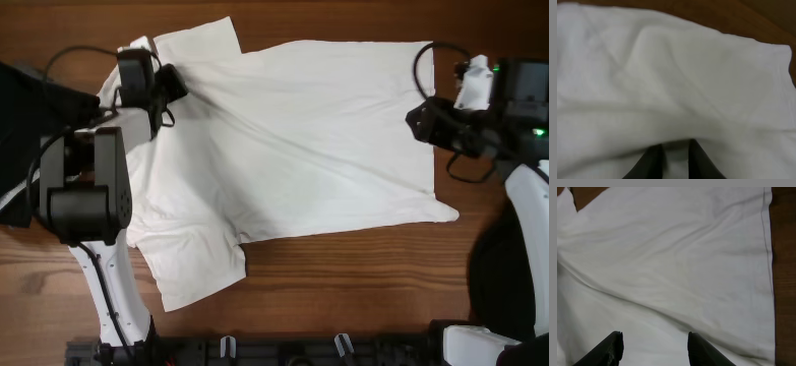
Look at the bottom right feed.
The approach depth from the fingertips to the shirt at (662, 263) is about 9.0 in.
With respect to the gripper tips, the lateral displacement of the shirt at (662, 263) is 0.5 in right.
